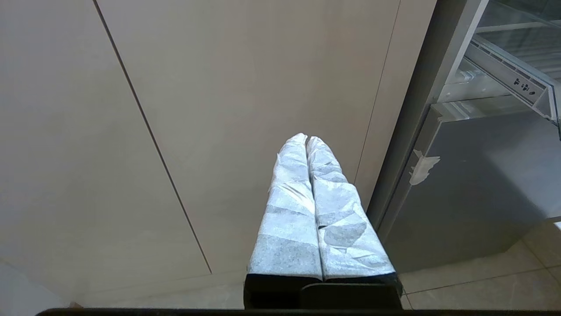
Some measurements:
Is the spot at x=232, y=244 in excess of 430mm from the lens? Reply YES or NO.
YES
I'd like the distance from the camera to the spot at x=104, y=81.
46.8cm
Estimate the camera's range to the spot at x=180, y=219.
77.7cm
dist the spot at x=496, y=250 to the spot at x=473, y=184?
62.4cm
